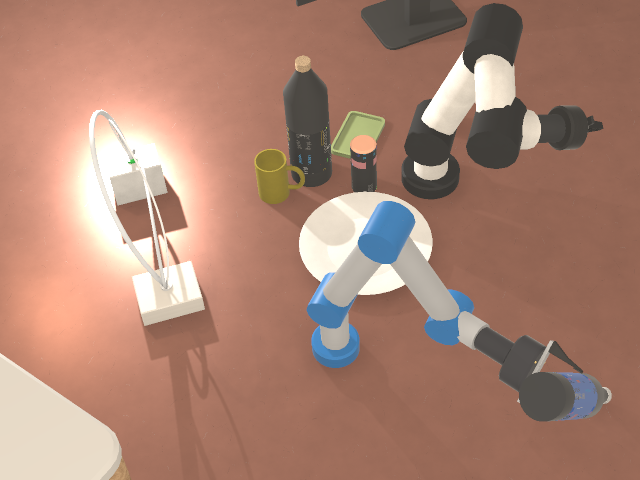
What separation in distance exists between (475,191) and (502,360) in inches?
20.08

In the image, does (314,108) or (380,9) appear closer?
(314,108)

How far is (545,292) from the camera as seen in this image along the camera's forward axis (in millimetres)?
2076

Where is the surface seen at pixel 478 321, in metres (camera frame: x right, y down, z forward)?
(0.276, 0.142, 1.883)

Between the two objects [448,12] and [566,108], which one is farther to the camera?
[448,12]

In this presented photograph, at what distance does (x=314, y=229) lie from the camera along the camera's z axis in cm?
218.6

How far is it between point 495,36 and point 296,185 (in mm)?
557

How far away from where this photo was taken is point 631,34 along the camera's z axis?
2.538 metres

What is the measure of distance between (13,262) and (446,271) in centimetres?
87.3

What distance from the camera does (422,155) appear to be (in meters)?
2.157

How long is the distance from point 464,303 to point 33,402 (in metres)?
0.800

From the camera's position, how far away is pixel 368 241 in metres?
1.662

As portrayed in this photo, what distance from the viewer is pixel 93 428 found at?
1.406 meters

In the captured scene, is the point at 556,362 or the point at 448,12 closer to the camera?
the point at 556,362

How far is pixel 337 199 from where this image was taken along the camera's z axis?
87.66 inches

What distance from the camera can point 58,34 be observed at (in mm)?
2643

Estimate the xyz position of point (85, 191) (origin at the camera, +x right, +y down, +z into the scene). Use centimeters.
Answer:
(-50.0, -10.4, 230.4)

